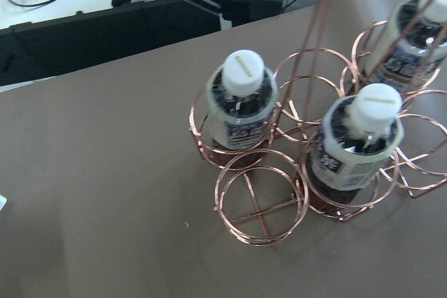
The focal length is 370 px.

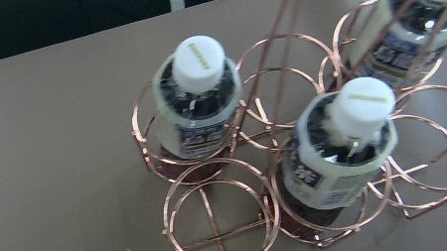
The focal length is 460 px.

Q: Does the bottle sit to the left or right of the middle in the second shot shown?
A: Right.
